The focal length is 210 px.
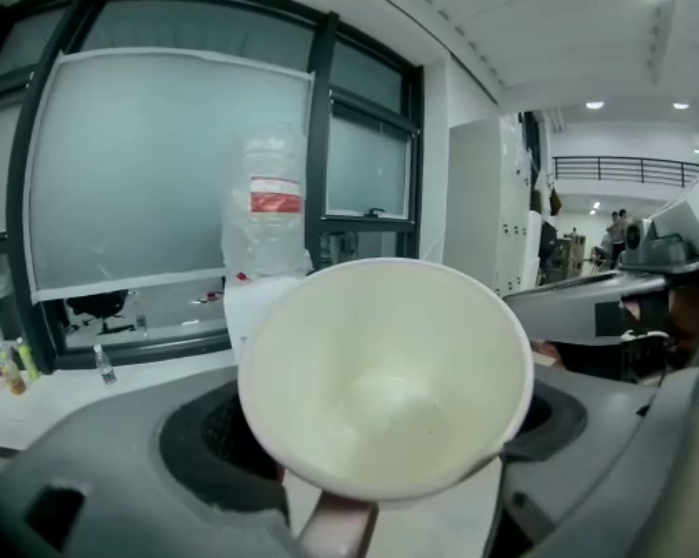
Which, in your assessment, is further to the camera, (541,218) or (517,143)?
(541,218)

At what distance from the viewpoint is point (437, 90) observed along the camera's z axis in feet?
3.90

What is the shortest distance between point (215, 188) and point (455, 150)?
60.91 inches

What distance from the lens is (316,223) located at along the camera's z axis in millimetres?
1170

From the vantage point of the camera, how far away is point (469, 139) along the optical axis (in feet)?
3.61

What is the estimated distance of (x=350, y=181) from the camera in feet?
4.25

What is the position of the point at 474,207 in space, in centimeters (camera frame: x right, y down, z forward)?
(83.3, -47.8, 118.2)

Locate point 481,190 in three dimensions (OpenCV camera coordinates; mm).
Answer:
(857, -576, 1115)

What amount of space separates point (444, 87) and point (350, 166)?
3.455 feet

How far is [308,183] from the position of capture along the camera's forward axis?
1.09 metres

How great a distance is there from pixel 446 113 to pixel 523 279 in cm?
163.3

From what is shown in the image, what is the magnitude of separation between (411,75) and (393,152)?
0.87m

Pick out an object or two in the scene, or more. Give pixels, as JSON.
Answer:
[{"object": "cream paper cup", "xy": [385, 378]}]

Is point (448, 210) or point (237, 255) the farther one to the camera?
point (448, 210)

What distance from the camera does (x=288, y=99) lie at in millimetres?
963

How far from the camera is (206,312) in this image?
1.24 m

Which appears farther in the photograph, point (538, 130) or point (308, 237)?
point (538, 130)

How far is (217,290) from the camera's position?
129.0 centimetres
